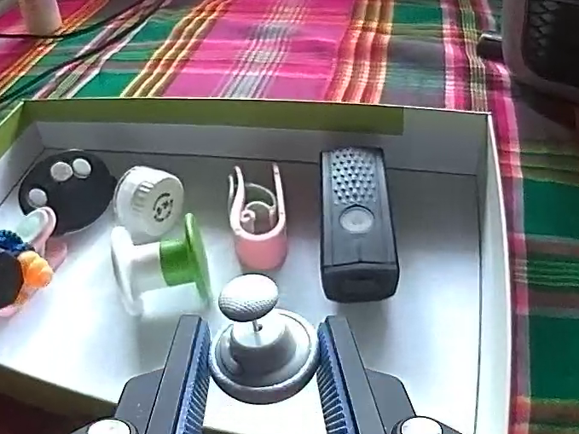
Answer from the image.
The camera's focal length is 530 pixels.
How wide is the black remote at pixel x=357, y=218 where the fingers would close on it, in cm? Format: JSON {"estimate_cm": 2.6}
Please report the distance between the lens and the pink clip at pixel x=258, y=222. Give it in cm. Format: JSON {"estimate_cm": 21.1}
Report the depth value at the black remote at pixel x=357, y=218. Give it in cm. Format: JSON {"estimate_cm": 18.7}
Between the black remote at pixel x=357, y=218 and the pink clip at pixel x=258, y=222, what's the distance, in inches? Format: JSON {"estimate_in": 1.7}
